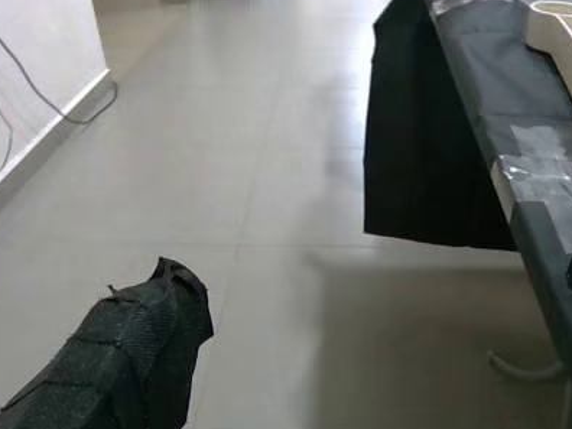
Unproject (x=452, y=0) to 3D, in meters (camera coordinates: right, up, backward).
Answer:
(0.203, 0.260, -0.704)

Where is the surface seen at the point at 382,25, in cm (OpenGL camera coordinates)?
(15.9, 31.2, -96.6)

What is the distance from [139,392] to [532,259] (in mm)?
263

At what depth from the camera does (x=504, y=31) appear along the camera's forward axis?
23.27 inches

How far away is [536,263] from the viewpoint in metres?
0.288

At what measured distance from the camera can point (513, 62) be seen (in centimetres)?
52.1

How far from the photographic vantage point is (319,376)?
1.072 metres

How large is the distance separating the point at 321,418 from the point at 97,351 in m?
0.982

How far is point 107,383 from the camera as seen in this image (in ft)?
0.229

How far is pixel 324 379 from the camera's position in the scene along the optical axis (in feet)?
3.505

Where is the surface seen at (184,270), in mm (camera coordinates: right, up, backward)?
(-17, -9, -101)

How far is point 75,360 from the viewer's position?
73 mm

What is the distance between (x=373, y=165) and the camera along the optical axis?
3.497 feet

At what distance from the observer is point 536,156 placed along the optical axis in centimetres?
36.9
